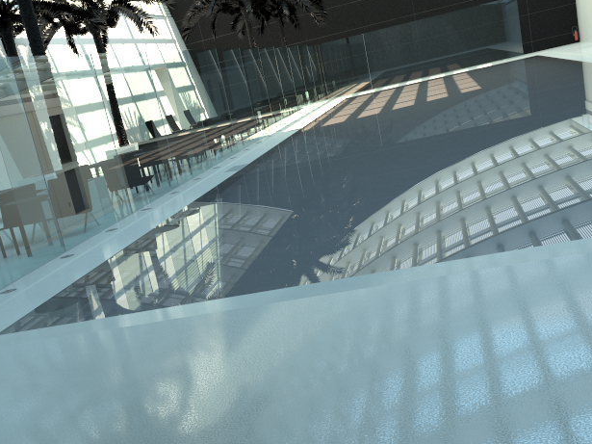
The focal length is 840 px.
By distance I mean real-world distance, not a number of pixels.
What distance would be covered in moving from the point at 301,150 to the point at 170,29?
2623 centimetres

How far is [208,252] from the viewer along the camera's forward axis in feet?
30.9

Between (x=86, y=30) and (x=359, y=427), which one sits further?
(x=86, y=30)

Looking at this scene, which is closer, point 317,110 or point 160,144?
point 160,144

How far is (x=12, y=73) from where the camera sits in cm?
1107

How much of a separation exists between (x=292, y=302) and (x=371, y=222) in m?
2.97

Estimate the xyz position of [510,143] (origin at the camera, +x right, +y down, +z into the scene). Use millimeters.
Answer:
(3137, -1122, 12897)

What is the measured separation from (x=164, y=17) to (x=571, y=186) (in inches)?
1454

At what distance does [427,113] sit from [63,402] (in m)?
17.6

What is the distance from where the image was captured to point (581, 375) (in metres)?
4.00

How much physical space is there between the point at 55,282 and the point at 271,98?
19.6m

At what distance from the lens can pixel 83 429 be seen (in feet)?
15.0

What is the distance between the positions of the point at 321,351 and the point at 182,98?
14.0 meters

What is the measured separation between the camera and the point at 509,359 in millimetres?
4363

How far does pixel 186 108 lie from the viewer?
60.9 ft

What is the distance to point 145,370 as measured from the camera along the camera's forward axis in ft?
17.8

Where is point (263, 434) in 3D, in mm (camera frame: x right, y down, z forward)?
(-157, 1038, 4017)

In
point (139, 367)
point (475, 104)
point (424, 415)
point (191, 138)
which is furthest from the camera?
point (475, 104)

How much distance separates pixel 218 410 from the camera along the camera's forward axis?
4.46m

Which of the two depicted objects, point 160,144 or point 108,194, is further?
point 160,144

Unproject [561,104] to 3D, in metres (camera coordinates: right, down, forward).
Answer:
(4.96, -2.15, 16.65)

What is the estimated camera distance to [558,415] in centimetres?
362

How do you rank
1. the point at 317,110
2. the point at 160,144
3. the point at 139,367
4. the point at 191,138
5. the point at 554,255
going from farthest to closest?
the point at 317,110 > the point at 191,138 > the point at 160,144 > the point at 554,255 > the point at 139,367
